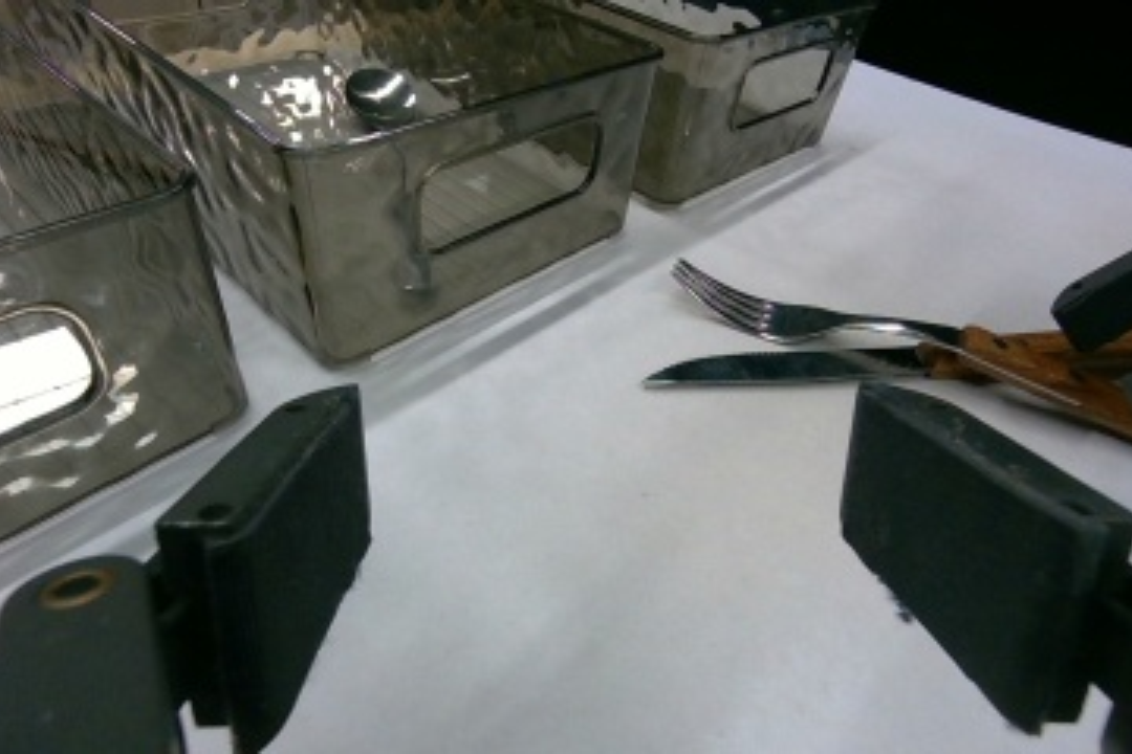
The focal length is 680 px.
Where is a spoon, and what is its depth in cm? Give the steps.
Pixel: (378, 92)
Endpoints: (347, 97), (413, 97)
Size in pixels = 413 − 347 = 66 px
True size ≈ 3.3 cm
Depth = focal length × true size ÷ size in pixels = 680 × 3.3 ÷ 66 = 34.0 cm
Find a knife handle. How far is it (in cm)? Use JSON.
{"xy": [1083, 394], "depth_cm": 22.8}
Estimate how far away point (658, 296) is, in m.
0.271
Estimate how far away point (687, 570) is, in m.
0.182
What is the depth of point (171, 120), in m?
0.220
